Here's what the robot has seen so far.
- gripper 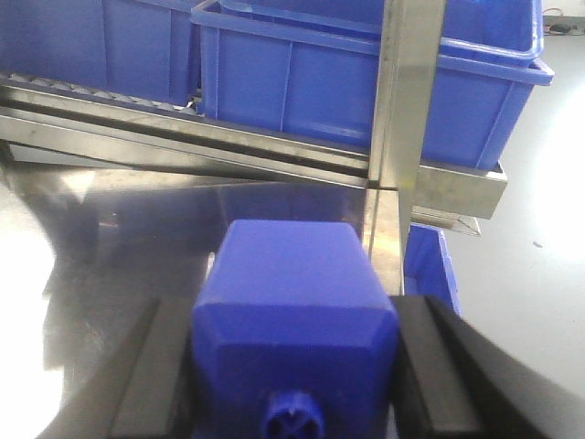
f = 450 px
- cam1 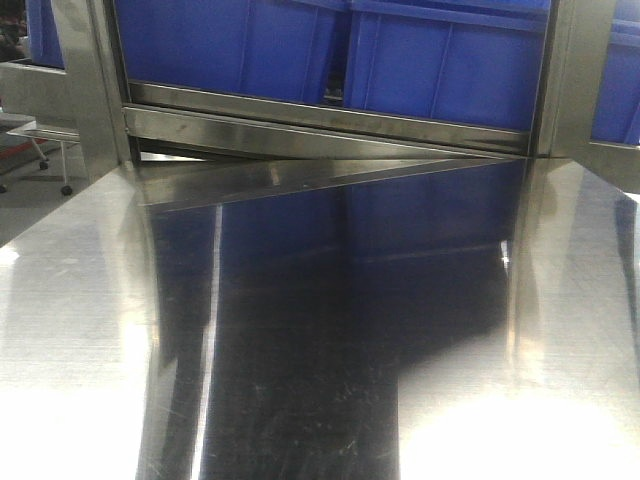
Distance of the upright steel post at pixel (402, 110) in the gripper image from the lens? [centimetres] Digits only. 57.2
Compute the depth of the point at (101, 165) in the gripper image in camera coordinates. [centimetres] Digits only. 67.8
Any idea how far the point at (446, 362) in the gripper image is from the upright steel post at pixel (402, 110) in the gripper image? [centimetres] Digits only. 51.3
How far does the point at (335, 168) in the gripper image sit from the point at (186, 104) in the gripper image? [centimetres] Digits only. 27.2
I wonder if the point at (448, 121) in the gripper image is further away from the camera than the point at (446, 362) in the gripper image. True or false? True
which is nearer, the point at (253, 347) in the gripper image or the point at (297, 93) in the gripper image point at (253, 347) in the gripper image
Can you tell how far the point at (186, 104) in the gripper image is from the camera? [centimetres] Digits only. 73.9
